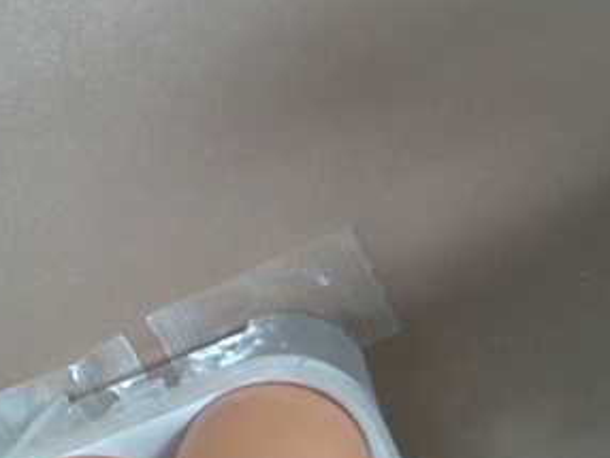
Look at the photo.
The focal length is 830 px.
The distance from the camera to point [342, 284] is 203 mm.
The distance from the camera to point [129, 369] is 209 mm.
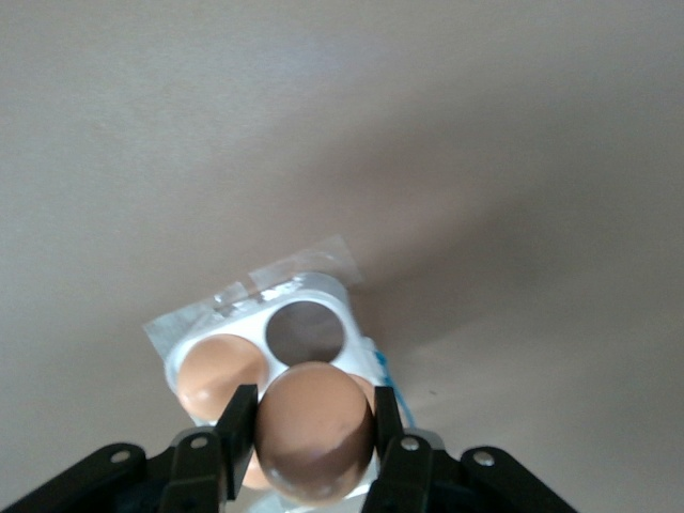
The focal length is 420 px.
The distance from the camera to point [636, 29] is 195 mm.
The distance from the camera to point [640, 183] is 217 mm.
